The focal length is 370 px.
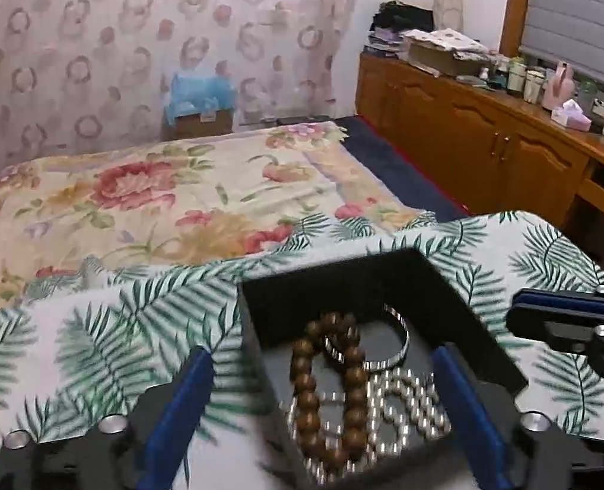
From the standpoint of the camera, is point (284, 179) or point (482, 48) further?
point (482, 48)

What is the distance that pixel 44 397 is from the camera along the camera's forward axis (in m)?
0.190

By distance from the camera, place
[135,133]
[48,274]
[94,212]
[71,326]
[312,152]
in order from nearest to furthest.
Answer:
[71,326]
[48,274]
[94,212]
[312,152]
[135,133]

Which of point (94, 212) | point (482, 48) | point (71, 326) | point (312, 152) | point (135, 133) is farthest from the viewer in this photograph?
point (135, 133)

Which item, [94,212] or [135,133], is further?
[135,133]

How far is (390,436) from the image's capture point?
189 millimetres

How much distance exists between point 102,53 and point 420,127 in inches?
66.56

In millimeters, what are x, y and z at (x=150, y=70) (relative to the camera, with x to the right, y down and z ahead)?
(-810, -920, 1654)

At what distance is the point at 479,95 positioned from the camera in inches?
52.90

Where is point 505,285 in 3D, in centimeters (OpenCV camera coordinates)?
(19.0, 3.8, 30.3)

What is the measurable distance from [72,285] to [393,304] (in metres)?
0.642

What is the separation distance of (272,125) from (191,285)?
1.940 metres

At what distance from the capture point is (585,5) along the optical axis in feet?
3.388

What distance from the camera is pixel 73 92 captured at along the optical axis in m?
1.511

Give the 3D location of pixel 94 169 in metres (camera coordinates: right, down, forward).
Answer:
(-0.697, -0.256, 1.061)

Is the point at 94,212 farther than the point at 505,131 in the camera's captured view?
No

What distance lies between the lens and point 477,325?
19.7 cm

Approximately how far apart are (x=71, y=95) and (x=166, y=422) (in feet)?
6.687

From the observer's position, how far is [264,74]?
190.0 centimetres

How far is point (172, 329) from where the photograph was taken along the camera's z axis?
25.0 cm

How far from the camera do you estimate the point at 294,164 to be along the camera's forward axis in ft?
3.760

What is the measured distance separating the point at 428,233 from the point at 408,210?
2.037ft

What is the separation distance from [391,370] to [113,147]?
78.83 inches
